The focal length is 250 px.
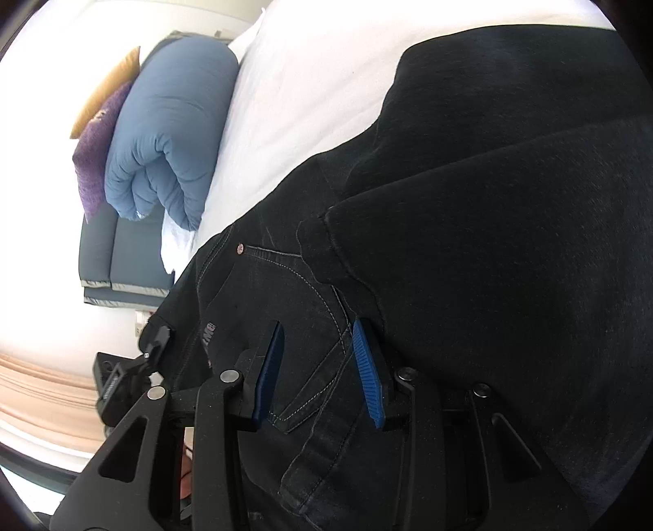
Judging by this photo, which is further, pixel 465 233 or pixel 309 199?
pixel 309 199

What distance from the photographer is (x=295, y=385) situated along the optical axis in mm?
157

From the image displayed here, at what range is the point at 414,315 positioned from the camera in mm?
99

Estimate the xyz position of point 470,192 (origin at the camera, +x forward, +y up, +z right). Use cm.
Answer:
(7.5, 2.6, 5.3)

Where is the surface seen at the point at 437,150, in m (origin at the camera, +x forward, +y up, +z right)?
(0.090, 0.049, 0.049)

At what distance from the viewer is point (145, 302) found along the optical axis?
4.834ft

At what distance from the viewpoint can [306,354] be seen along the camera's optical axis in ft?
0.513

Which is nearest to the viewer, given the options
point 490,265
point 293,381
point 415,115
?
point 490,265

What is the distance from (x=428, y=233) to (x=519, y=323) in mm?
48

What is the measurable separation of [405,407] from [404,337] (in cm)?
3.9

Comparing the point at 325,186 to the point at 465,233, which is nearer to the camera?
the point at 465,233

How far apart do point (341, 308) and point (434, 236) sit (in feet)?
0.237

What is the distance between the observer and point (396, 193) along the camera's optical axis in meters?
0.100

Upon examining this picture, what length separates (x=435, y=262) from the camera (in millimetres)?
88

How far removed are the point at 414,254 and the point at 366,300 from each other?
0.120 ft

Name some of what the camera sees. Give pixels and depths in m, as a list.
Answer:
- black jeans [490,245]: 0.071 m
- rolled blue duvet [172,135]: 0.461 m

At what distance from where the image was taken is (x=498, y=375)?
67 millimetres

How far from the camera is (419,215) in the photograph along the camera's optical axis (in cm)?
9.2
